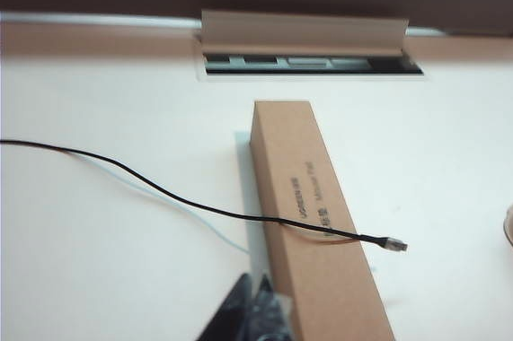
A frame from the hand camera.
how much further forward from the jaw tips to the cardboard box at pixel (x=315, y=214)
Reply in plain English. Ignoring sideways offset, the cardboard box at pixel (x=315, y=214) is ahead of the fingertips along the gripper's pointing direction by 20.9 centimetres.
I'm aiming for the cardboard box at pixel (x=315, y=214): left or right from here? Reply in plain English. Relative to the gripper, the cardboard box at pixel (x=315, y=214) is on the right.
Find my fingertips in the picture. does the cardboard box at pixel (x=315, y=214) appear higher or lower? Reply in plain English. In the picture, the cardboard box at pixel (x=315, y=214) appears higher than the fingertips.
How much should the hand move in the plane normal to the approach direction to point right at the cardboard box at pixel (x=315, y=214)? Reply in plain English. Aligning the claw with the cardboard box at pixel (x=315, y=214) in gripper coordinates takes 2.5 centimetres to the right and 16.0 centimetres down.
